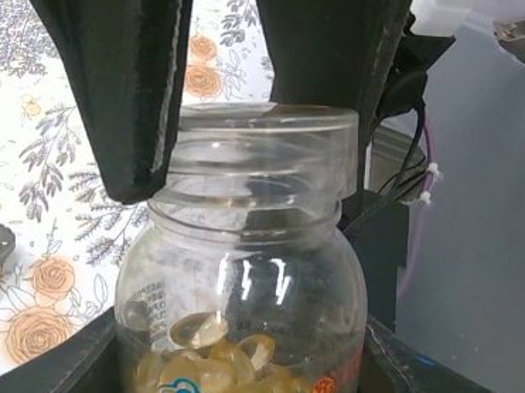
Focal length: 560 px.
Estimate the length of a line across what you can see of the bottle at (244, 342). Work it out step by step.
Actual size ≈ 4.6 cm
Endpoints: (120, 342), (361, 342)
Apparent size = 361 - 120 = 241 px
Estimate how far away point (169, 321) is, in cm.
9.8
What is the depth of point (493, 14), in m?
0.675
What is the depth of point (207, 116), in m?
0.088
